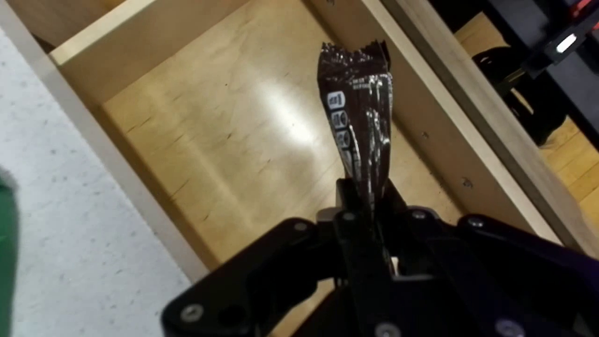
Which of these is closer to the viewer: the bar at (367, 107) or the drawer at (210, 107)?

the bar

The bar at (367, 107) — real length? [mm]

64 mm

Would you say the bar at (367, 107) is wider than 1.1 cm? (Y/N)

Y

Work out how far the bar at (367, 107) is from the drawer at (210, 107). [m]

0.25 m

